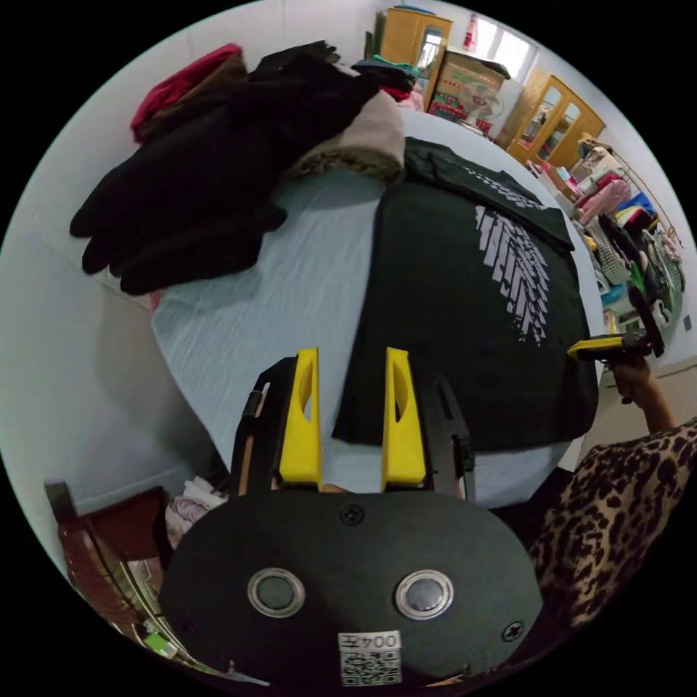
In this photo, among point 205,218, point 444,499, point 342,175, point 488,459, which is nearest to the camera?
point 444,499

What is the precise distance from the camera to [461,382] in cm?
24.5

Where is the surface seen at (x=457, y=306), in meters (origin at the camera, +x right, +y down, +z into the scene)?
(0.154, -0.071, 0.265)

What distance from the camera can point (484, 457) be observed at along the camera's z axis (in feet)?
0.762

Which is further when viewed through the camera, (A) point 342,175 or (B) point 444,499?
(A) point 342,175

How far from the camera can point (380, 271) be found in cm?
26.6

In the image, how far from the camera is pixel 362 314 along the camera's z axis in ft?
0.837

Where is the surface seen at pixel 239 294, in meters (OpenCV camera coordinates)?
(-0.154, -0.085, 0.254)

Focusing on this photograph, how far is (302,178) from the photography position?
12.01 inches

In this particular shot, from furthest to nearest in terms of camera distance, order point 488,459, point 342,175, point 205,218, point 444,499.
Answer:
point 342,175
point 488,459
point 205,218
point 444,499

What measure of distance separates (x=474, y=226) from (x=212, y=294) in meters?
0.467

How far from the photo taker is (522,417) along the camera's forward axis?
0.790ft

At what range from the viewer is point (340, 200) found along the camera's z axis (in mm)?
296

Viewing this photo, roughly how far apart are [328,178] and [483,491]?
23.68 inches

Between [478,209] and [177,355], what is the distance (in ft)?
1.995

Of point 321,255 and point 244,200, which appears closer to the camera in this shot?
point 244,200

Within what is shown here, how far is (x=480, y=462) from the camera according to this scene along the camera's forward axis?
231 mm

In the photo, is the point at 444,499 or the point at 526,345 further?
the point at 526,345

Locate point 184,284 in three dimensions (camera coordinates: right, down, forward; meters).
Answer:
(-0.267, -0.114, 0.252)

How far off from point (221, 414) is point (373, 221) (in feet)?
1.188

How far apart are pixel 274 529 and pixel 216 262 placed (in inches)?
11.76

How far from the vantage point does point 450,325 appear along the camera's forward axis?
10.17 inches

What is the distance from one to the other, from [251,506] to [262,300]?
0.255m
